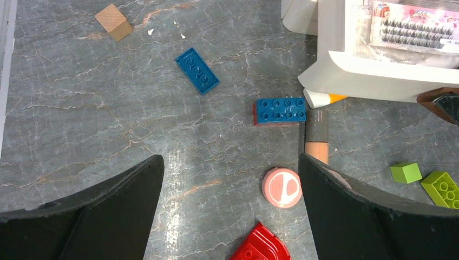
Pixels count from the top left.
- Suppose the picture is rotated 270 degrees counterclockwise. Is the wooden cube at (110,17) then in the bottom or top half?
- top
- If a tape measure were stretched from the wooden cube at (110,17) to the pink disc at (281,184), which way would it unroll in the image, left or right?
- right
